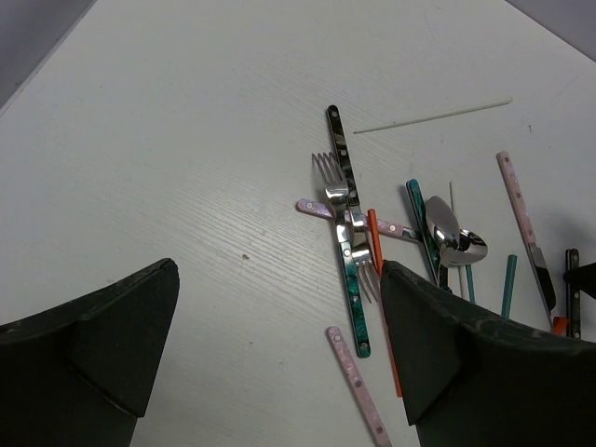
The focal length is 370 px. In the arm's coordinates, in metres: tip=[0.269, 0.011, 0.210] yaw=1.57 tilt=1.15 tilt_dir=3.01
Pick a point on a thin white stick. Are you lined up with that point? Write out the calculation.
Thin white stick: at (434, 115)
Where the gripper would land if lowered straight down: (225, 295)
Offset right in the picture ≈ 0.235 m
Offset up in the picture ≈ 0.214 m
Picture right, in the arm's axes = (cos(yaw), sin(yaw)) = (cos(1.57), sin(1.57)) = (0.001, 1.000)
Picture up, in the arm's axes = (-sin(yaw), cos(yaw)) = (-1.000, 0.001)
Move = offset right · picture right + offset up · picture up = 0.235 · (0.001, 1.000) + 0.214 · (-1.000, 0.001) = (-0.214, 0.235) m
New position = tip + move = (0.269, 0.011) + (-0.214, 0.235) = (0.055, 0.246) m
Length of the move = √((-0.214)² + 0.235²) = 0.318 m
Lined up (within 0.02 m)? 0.318 ≥ 0.02, so no
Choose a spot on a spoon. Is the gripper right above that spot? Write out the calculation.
Spoon: at (453, 238)
Where the gripper would land if lowered straight down: (225, 295)
Offset right in the picture ≈ 0.230 m
Offset up in the picture ≈ 0.061 m
Picture right, in the arm's axes = (cos(yaw), sin(yaw)) = (cos(1.57), sin(1.57)) = (0.001, 1.000)
Picture up, in the arm's axes = (-sin(yaw), cos(yaw)) = (-1.000, 0.001)
Move = offset right · picture right + offset up · picture up = 0.230 · (0.001, 1.000) + 0.061 · (-1.000, 0.001) = (-0.061, 0.230) m
New position = tip + move = (0.269, 0.011) + (-0.061, 0.230) = (0.208, 0.241) m
Length of the move = √((-0.061)² + 0.230²) = 0.238 m
Lined up (within 0.02 m)? 0.238 ≥ 0.02, so no
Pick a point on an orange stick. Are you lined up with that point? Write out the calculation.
Orange stick: at (375, 242)
Where the gripper would land if lowered straight down: (225, 295)
Offset right in the picture ≈ 0.146 m
Offset up in the picture ≈ 0.054 m
Picture right, in the arm's axes = (cos(yaw), sin(yaw)) = (cos(1.57), sin(1.57)) = (0.001, 1.000)
Picture up, in the arm's axes = (-sin(yaw), cos(yaw)) = (-1.000, 0.001)
Move = offset right · picture right + offset up · picture up = 0.146 · (0.001, 1.000) + 0.054 · (-1.000, 0.001) = (-0.054, 0.146) m
New position = tip + move = (0.269, 0.011) + (-0.054, 0.146) = (0.215, 0.157) m
Length of the move = √((-0.054)² + 0.146²) = 0.156 m
Lined up (within 0.02 m)? 0.156 ≥ 0.02, so no
